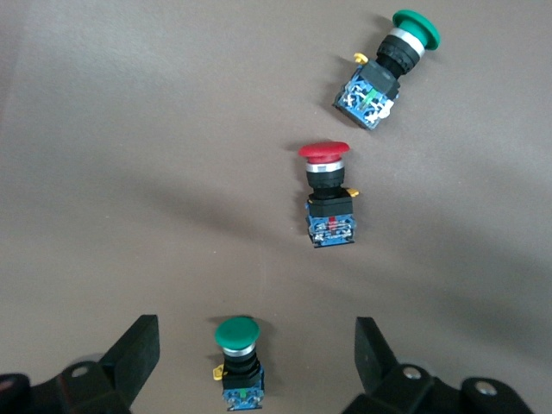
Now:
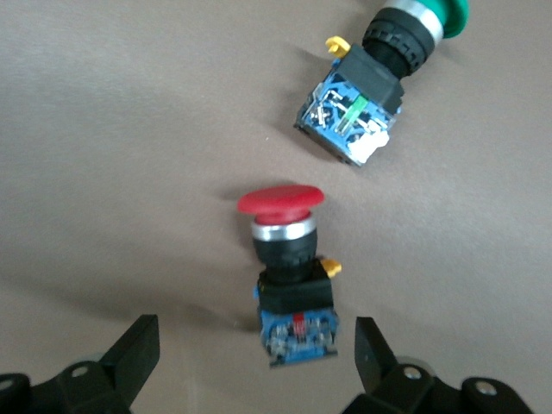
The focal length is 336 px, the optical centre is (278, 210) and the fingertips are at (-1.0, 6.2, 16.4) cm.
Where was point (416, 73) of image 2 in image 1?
[410, 72]
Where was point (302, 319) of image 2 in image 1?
[334, 220]
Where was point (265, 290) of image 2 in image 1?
[313, 203]
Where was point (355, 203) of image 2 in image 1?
[369, 154]
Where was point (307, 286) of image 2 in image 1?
[338, 200]
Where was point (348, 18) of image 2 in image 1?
[369, 35]
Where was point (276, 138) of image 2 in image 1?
[321, 112]
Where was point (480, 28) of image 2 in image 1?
[455, 40]
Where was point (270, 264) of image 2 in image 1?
[316, 186]
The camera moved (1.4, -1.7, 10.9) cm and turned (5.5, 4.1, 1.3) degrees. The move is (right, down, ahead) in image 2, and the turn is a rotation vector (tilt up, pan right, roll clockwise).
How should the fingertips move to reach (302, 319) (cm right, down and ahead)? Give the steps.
Same point in image 1: (334, 220)
Lens distortion: small
Without the rotation = (334, 220) rotated by (-5.5, -4.1, -1.3) degrees = (310, 251)
Parallax in y = 251 - 319 = -68 px
Pixels from centre = 251 - 210 = 41 px
Depth = (focal length * move down - pixels from centre * move ahead) / parallax = (336 * (-1.7) - 41 * 10.9) / (-68) = (-571.2 - 446.9) / (-68) = -1018.1 / (-68) = 15.0 cm
Right of the camera = (x - centre x) * depth / focal length = (302 - 278) * 15.0 / 336 = 1.1 cm
Down from the camera = (y - centre y) * depth / focal length = (319 - 210) * 15.0 / 336 = 4.9 cm
From the fingertips = (right, down, depth) - fingertips = (1.1, 4.9, 15.0) - (-1.0, 6.2, 16.4) = (2.1, -1.3, -1.4) cm
If I closed now, would that point be between the fingertips? maybe
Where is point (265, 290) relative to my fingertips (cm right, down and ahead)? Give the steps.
Same point in image 1: (313, 203)
Lens distortion: small
Without the rotation = (313, 203) rotated by (-5.5, -4.1, -1.3) degrees = (289, 235)
Parallax in y = 235 - 290 = -55 px
Pixels from centre = 235 - 210 = 25 px
Depth = (focal length * move down - pixels from centre * move ahead) / parallax = (336 * (-1.7) - 25 * 10.9) / (-55) = (-571.2 - 272.5) / (-55) = -843.7 / (-55) = 15.3 cm
Right of the camera = (x - centre x) * depth / focal length = (265 - 278) * 15.3 / 336 = -0.6 cm
Down from the camera = (y - centre y) * depth / focal length = (290 - 210) * 15.3 / 336 = 3.6 cm
From the fingertips = (right, down, depth) - fingertips = (-0.6, 3.6, 15.3) - (-1.0, 6.2, 16.4) = (0.4, -2.6, -1.1) cm
If I closed now, would that point be between the fingertips? no
